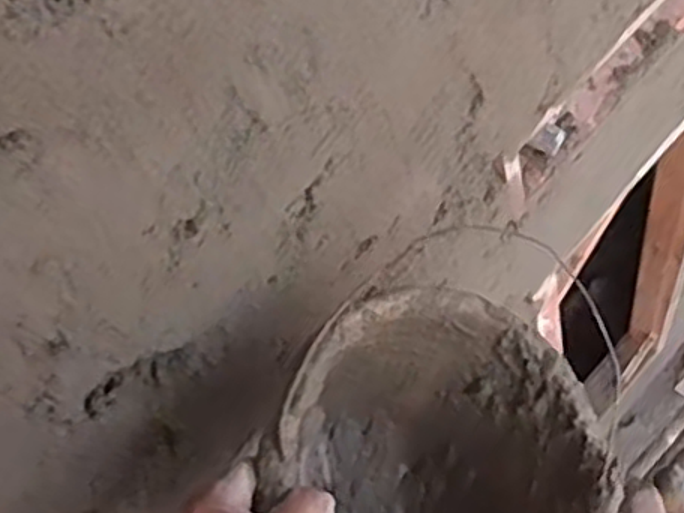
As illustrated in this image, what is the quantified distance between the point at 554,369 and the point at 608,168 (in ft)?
1.45

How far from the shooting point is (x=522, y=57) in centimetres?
70.6

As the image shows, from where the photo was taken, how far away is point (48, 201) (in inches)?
18.58

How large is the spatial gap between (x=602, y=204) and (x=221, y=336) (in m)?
0.60

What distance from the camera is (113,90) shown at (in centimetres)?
44.8

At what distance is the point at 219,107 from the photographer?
0.51m

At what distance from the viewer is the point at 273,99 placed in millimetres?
531

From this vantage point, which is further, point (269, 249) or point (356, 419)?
point (356, 419)

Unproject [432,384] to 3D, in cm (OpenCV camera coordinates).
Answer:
(7.2, 10.1, 73.1)

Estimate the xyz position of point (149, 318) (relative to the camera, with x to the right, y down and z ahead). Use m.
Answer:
(-0.106, 0.037, 0.584)

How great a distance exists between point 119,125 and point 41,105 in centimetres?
4.5

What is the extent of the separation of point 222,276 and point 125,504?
21.8 centimetres

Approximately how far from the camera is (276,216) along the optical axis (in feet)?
1.99

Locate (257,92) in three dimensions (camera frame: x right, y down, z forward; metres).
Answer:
(-0.041, -0.087, 0.520)

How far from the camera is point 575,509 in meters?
0.66

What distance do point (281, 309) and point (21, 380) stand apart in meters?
0.19

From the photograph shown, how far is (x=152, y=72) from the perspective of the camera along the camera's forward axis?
45.8cm

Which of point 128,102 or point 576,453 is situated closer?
point 128,102

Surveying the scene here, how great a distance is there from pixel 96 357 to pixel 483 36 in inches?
12.57

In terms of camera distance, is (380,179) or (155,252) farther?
(380,179)

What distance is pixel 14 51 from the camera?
1.312 ft

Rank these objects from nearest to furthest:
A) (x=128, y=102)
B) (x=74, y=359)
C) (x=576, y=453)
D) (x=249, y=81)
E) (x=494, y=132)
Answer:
(x=128, y=102) → (x=249, y=81) → (x=74, y=359) → (x=576, y=453) → (x=494, y=132)

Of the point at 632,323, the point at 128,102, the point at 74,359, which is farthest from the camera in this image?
the point at 632,323
